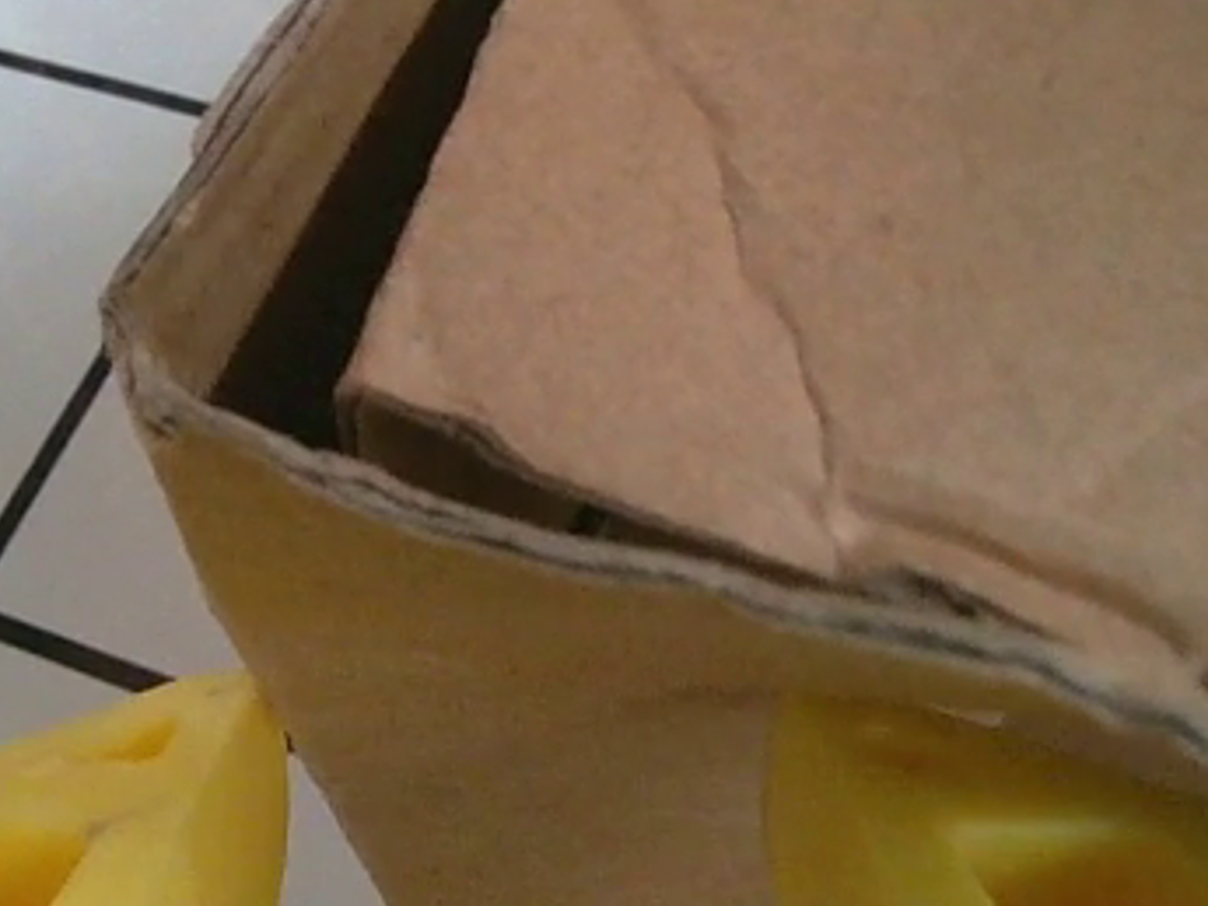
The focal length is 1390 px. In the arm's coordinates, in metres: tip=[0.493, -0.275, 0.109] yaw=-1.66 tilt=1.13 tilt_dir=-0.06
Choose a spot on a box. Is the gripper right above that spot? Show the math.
Box: at (523, 676)
Where the gripper would land: (525, 753)
Gap right in the picture ≈ 0.001 m
Gap up in the picture ≈ -0.001 m
Picture right, in the arm's axes = (cos(yaw), sin(yaw)) = (cos(-1.66), sin(-1.66)) = (-0.089, -0.996)
Picture up, in the arm's axes = (-sin(yaw), cos(yaw)) = (0.996, -0.089)
Move = gap right * picture right + gap up * picture up = 0.001 * (-0.089, -0.996) + (-0.001) * (0.996, -0.089) = (-0.001, -0.001) m
Goal = tip + move = (0.493, -0.275) + (-0.001, -0.001) = (0.492, -0.276) m
Length of the move = sqrt((-0.001)^2 + (-0.001)^2) = 0.001 m
Lined up (within 0.02 m)? 0.001 < 0.02, so yes
